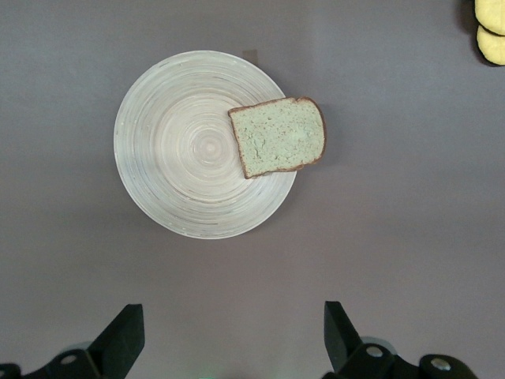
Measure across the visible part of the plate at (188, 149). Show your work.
True size ≈ 30.2 cm
Edge pixels: (187, 52), (217, 238)
Apparent size = √((217 − 187)² + (238 − 52)²) = 188 px
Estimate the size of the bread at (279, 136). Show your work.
True size ≈ 14.0 cm
Edge pixels: (238, 145), (324, 127)
Apparent size = √((324 − 238)² + (145 − 127)²) = 88 px
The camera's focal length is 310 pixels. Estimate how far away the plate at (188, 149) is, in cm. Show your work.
Depth = focal length × true size / apparent size = 310 × 30.2 / 188 = 49.8 cm
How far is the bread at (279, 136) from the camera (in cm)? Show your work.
Depth = focal length × true size / apparent size = 310 × 14.0 / 88 = 49.3 cm
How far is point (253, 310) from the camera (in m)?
0.61
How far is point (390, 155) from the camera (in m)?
0.52
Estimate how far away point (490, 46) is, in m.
0.46
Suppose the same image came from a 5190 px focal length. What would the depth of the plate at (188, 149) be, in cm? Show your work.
Depth = focal length × true size / apparent size = 5190 × 30.2 / 188 = 833.7 cm
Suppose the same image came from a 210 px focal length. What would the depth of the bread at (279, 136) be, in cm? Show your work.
Depth = focal length × true size / apparent size = 210 × 14.0 / 88 = 33.4 cm
